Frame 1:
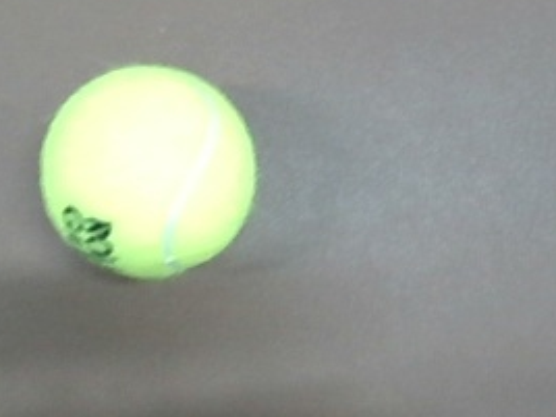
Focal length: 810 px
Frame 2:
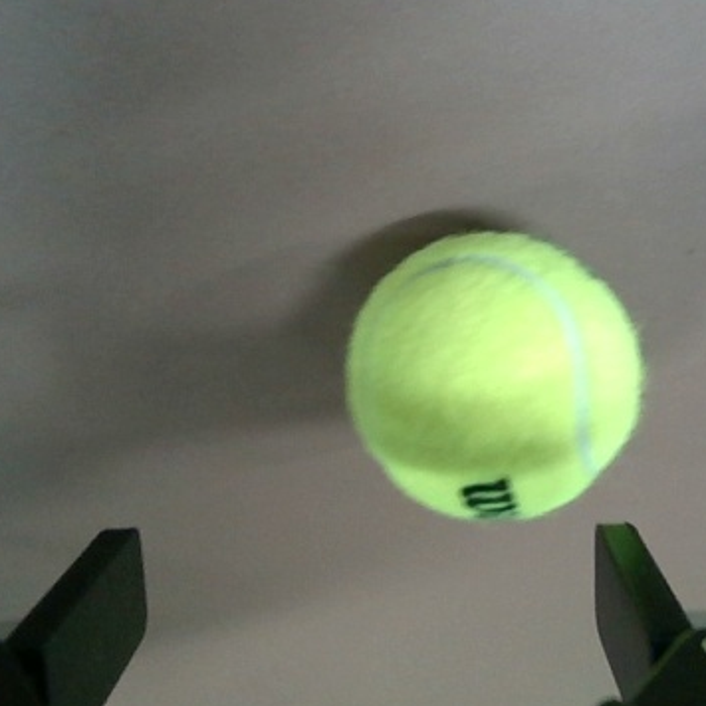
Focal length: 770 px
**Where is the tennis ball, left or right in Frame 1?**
left

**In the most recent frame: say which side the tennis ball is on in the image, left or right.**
right

